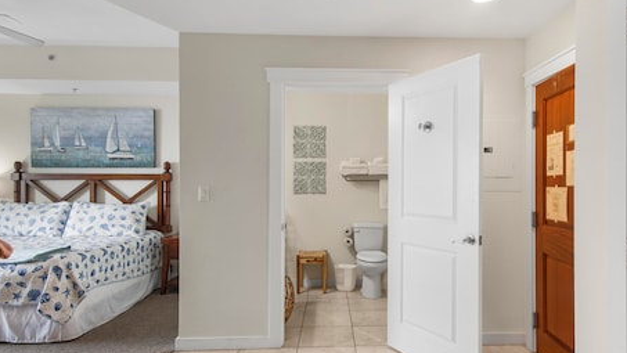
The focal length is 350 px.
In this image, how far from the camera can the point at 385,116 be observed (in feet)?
14.5

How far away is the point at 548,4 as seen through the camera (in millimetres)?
2116

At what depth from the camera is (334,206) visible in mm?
4364

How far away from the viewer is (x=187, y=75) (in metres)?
2.75

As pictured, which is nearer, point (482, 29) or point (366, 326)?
point (482, 29)

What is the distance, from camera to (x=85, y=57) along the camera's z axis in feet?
13.5

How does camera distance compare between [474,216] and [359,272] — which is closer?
[474,216]

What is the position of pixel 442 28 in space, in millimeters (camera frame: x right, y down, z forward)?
(953, -1073, 2507)

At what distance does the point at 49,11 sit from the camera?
10.9 feet

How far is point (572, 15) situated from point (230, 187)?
2.55 metres

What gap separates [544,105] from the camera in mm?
2295

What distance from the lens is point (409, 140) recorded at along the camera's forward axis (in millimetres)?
2447

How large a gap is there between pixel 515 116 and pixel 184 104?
249 cm

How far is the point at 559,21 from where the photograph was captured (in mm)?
2168

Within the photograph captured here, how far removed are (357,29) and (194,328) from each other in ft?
8.35

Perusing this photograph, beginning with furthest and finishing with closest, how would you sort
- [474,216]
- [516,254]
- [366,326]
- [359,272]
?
[359,272]
[366,326]
[516,254]
[474,216]

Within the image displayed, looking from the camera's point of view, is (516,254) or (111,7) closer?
(516,254)

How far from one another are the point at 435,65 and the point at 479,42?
38 cm

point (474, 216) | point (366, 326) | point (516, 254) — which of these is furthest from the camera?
point (366, 326)

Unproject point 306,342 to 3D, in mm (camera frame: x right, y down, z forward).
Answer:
(-40, 1321, 2686)

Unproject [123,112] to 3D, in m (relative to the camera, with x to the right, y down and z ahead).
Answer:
(-2.40, -0.80, 4.81)

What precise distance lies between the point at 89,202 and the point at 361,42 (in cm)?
396

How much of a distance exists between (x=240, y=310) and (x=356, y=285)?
1.93m
